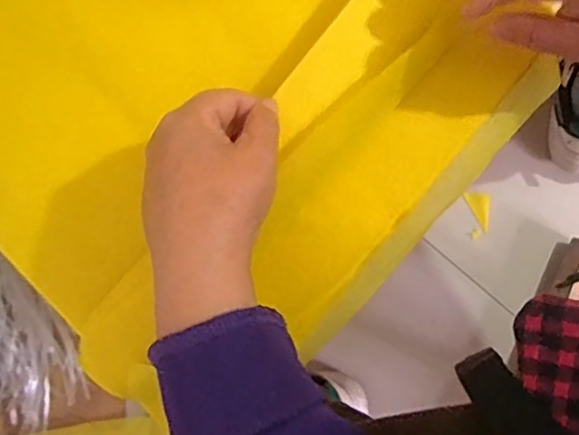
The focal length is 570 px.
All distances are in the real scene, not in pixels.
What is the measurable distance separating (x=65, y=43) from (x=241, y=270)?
0.227 metres

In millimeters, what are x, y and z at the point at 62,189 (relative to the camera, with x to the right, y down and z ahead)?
(-144, -20, 377)

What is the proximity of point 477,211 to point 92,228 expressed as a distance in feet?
1.813

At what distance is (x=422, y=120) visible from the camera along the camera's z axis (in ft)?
1.193

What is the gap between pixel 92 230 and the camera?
0.369 metres

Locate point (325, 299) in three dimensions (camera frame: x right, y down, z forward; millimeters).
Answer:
(23, 47, 355)

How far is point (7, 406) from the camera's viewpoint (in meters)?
0.778

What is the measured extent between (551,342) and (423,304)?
437 mm

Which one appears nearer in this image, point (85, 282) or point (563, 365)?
point (563, 365)

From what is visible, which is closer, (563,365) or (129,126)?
(563,365)

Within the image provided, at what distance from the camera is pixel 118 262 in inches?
14.15

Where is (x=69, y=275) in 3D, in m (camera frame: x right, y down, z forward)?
(-0.131, 0.032, 0.363)

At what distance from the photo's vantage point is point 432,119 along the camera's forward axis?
36.3 cm

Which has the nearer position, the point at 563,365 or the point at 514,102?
the point at 563,365

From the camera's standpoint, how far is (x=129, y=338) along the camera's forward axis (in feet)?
1.074

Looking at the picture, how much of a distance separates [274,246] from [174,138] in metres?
0.102

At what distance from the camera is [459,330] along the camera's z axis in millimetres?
747

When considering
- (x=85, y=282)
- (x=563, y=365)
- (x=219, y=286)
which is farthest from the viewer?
(x=85, y=282)

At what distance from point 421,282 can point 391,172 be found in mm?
428

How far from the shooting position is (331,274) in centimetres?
35.6

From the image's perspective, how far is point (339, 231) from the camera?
35.8cm

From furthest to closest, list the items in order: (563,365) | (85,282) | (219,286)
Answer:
(85,282) > (563,365) > (219,286)

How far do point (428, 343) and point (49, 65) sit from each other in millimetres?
564
